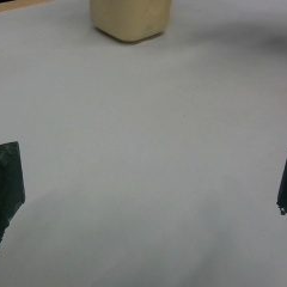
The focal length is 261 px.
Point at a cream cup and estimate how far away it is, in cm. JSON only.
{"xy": [132, 21], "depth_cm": 29.4}
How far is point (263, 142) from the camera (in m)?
0.21
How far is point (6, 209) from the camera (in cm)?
7.8
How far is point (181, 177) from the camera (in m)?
0.18
